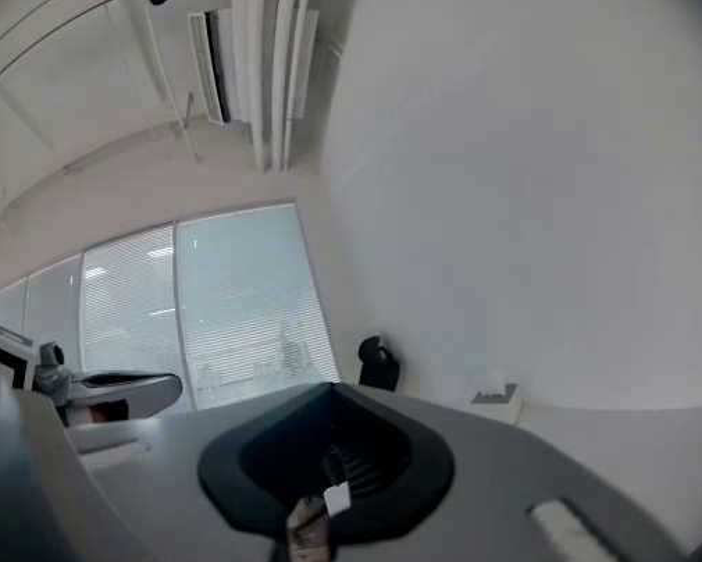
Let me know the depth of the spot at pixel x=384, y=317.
Approx. 120.4 cm
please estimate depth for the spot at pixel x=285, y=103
Approx. 116.3 cm
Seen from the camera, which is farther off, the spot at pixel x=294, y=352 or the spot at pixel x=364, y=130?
The spot at pixel x=294, y=352
